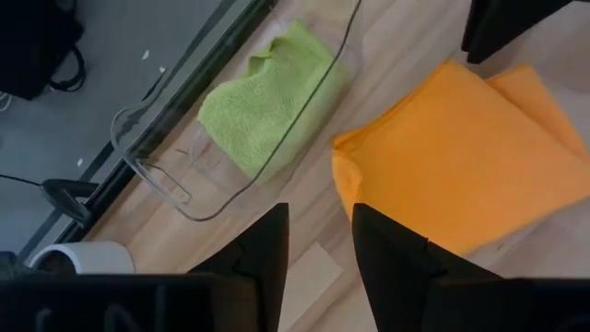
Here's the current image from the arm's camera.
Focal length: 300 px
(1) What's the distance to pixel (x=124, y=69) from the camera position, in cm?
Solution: It's about 187.4 centimetres away.
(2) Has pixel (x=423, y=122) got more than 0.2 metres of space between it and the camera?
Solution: yes
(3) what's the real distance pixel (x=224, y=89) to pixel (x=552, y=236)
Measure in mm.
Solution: 350 millimetres
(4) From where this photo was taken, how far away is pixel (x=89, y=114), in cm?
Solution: Depth: 189.7 centimetres.
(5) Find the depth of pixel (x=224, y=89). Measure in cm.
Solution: Approximately 34.1 centimetres.
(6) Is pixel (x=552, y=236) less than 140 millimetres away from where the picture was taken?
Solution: no
